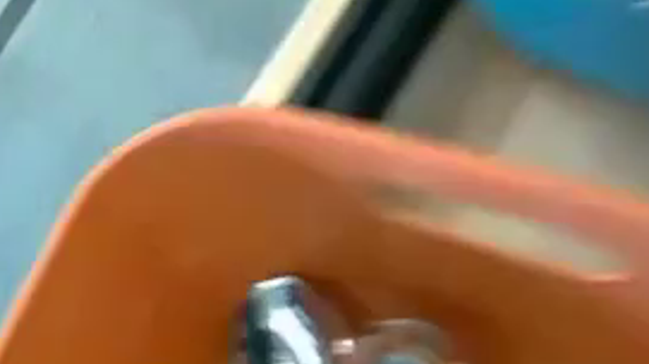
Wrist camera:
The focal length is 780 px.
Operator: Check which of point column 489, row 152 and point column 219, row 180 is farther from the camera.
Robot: Between point column 489, row 152 and point column 219, row 180, the greater distance from the camera belongs to point column 489, row 152.
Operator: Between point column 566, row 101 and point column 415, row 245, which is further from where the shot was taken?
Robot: Comparing how far point column 415, row 245 and point column 566, row 101 are from the camera, the farther is point column 566, row 101.
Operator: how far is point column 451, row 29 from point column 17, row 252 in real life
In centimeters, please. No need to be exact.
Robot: The Euclidean distance from point column 17, row 252 to point column 451, row 29 measures 129 cm.
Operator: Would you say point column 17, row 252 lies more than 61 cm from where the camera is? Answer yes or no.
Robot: Yes.
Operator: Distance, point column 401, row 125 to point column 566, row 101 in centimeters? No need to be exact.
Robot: The direct distance between point column 401, row 125 and point column 566, row 101 works out to 4 cm.
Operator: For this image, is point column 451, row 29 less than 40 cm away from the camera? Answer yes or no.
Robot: Yes.
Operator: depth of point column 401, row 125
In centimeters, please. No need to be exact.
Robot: The distance between the lens and point column 401, row 125 is 23 cm.
